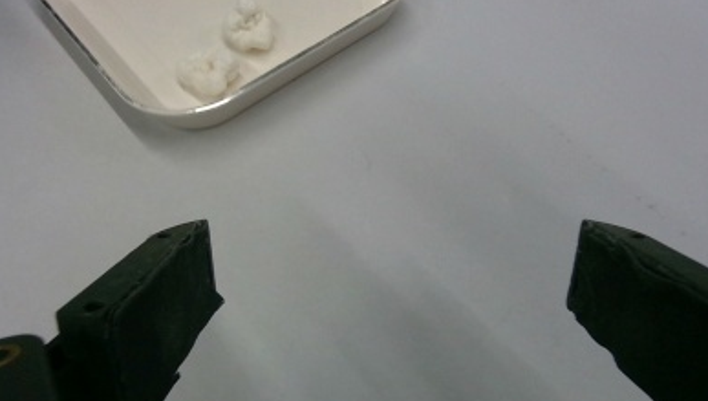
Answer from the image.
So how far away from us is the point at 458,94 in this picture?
7.3 inches.
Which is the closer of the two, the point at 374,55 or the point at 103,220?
The point at 103,220.
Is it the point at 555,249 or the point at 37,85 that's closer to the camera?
The point at 555,249.
